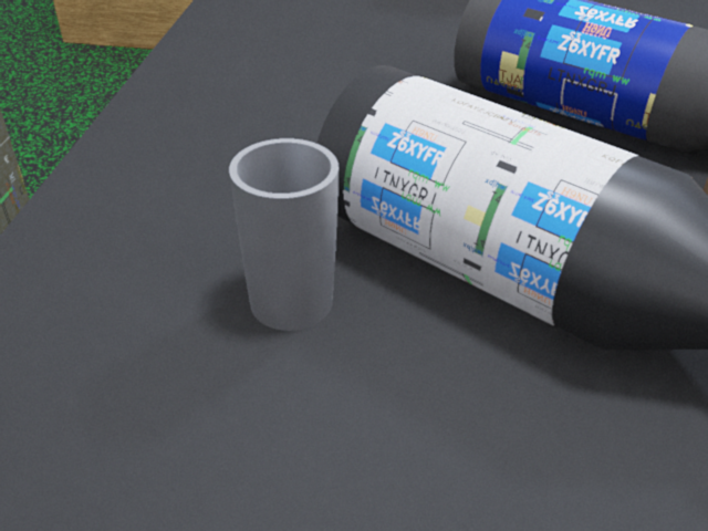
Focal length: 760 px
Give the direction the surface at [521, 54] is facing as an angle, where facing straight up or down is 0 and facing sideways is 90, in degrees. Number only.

75

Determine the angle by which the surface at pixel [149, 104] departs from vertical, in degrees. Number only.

90

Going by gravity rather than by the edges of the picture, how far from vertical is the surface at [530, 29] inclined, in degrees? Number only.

41

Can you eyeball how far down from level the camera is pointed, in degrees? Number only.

40

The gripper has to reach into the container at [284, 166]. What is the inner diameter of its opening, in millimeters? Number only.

29

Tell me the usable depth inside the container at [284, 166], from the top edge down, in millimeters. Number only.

50

